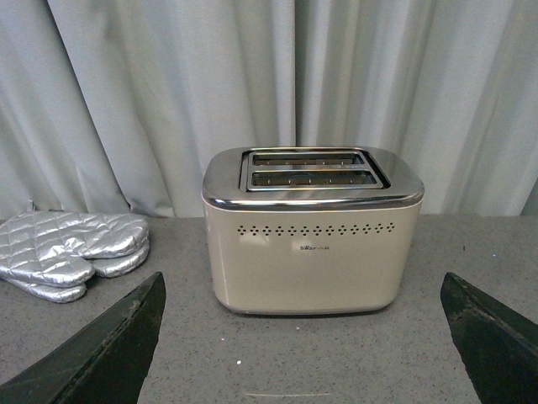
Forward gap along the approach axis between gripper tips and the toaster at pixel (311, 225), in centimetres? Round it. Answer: approx. 22 cm
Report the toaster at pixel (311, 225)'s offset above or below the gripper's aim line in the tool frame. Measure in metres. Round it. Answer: down 0.12 m
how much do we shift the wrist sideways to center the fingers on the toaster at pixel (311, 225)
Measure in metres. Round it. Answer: right 0.03 m
